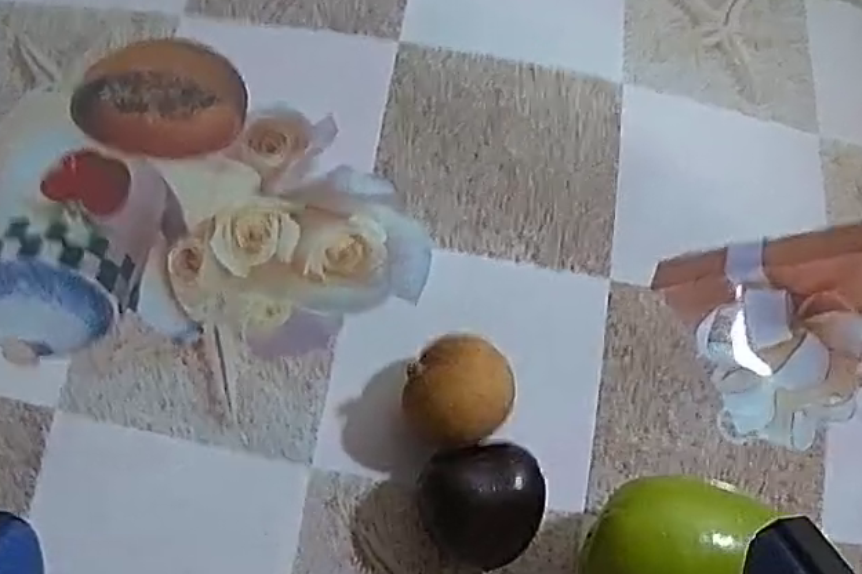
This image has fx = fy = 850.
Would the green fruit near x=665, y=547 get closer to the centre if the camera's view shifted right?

Yes.

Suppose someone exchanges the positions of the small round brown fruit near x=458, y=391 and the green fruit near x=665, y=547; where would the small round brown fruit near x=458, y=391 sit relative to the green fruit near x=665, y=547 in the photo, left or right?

Right.

